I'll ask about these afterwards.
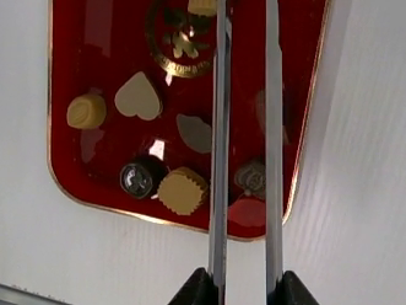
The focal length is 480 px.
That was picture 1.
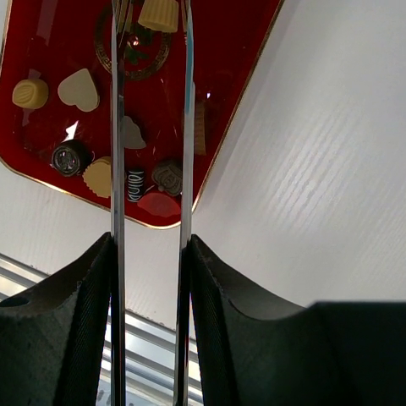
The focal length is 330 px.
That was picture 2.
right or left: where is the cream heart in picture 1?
left

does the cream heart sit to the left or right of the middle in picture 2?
left

